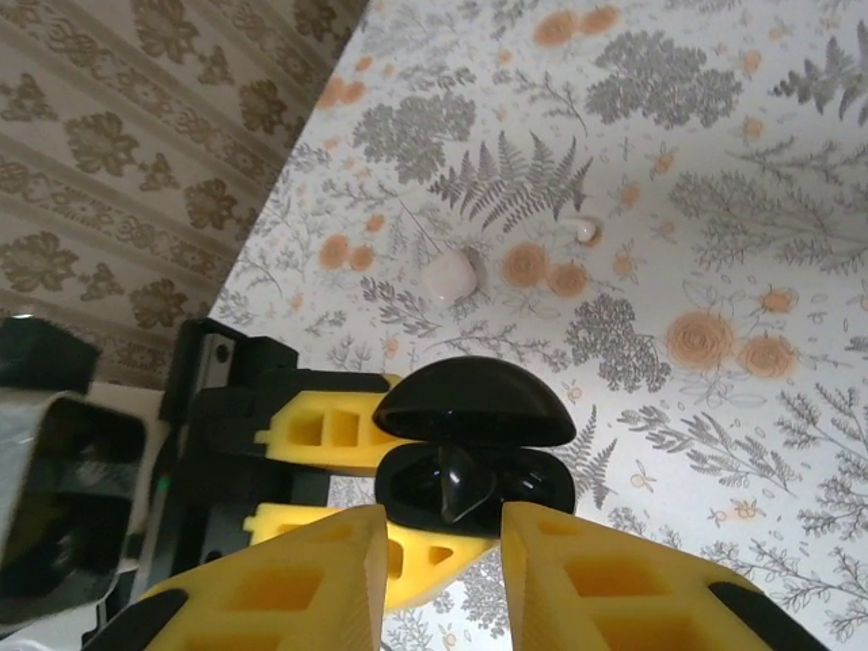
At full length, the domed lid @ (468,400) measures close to four centimetres.
